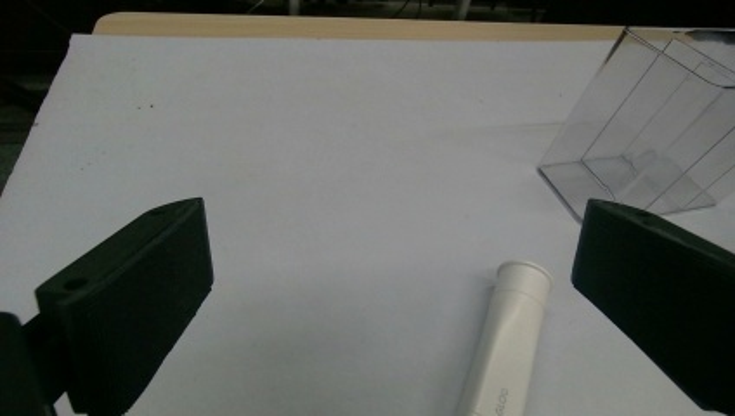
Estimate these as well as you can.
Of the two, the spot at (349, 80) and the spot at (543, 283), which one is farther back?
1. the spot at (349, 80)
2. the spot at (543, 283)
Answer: 1.
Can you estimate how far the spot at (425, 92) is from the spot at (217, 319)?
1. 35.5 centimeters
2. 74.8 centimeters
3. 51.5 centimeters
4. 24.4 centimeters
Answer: 4.
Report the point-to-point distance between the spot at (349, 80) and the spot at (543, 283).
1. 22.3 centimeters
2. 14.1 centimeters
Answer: 1.
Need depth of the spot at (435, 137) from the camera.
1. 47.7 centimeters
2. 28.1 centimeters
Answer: 2.
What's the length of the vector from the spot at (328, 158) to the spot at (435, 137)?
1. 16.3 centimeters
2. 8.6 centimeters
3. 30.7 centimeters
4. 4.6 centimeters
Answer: 2.
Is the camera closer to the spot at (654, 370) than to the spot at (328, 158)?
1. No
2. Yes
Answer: 2.
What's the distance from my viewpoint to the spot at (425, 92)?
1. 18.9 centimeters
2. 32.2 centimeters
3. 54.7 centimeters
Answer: 2.
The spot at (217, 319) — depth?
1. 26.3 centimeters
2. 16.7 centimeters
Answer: 2.
